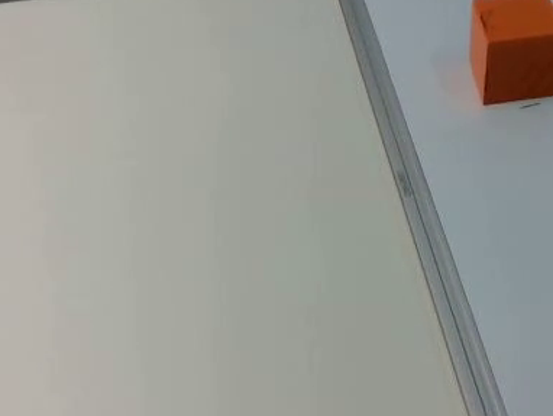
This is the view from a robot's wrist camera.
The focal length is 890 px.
From where this photo was taken, how far away is the spot at [239, 64] (cm)? Roughly is fine. Answer: Maybe 68 cm.
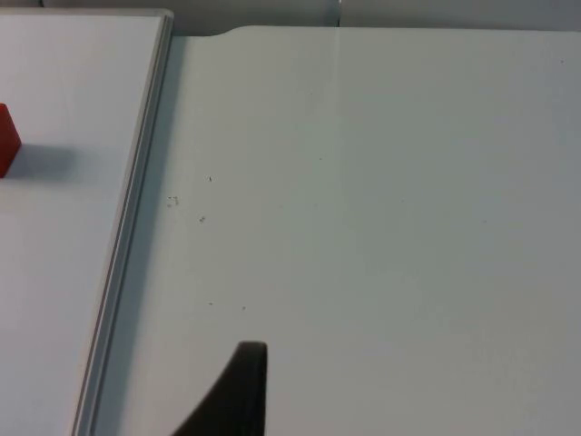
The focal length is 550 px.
From where this photo was taken, how far away is the spot at [161, 223] (cm)? Roughly is fine. Answer: Maybe 51 cm.
